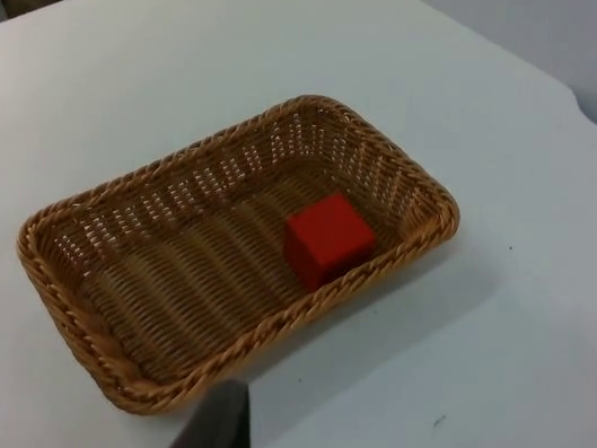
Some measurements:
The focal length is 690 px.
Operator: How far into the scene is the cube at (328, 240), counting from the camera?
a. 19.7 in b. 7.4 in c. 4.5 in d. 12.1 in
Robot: a
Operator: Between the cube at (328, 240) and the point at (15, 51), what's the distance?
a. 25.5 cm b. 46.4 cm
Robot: b
